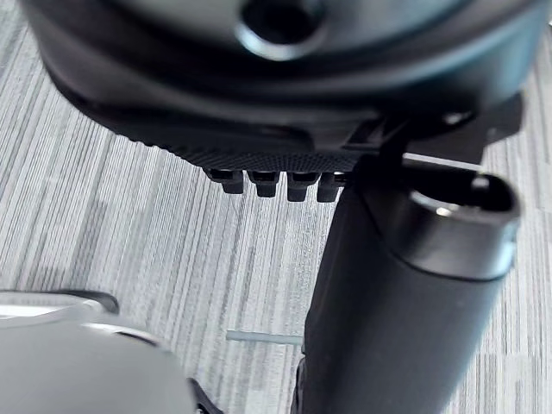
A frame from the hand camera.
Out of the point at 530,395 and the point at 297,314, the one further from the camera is the point at 530,395.
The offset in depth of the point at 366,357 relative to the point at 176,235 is -475 mm.
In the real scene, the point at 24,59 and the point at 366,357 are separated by 777 mm, point to point.
